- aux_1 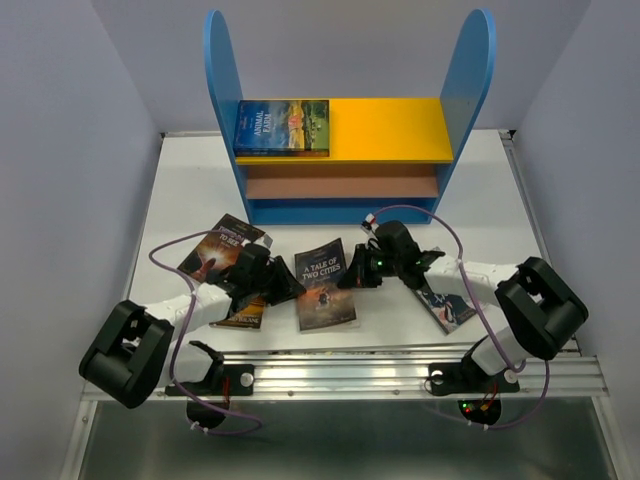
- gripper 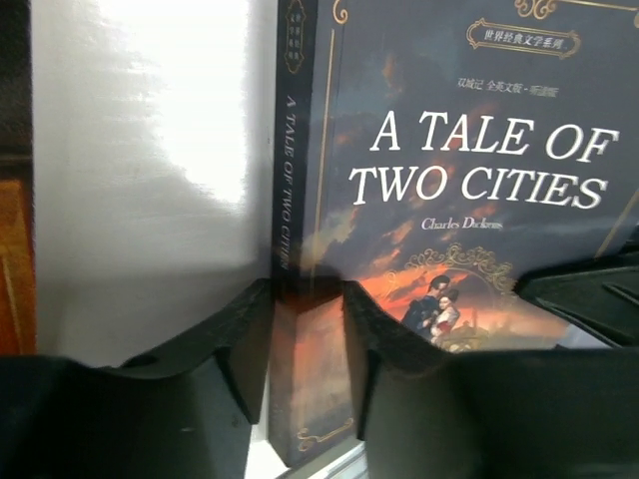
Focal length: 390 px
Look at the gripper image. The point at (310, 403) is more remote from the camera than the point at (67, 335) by 58 millimeters.
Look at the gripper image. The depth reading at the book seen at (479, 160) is 136 millimeters.
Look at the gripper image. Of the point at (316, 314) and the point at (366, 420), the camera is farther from the point at (316, 314).
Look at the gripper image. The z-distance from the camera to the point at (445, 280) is 163 millimeters.
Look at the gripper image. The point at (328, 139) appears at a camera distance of 112 millimeters.
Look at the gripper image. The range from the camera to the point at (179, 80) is 102 millimeters.
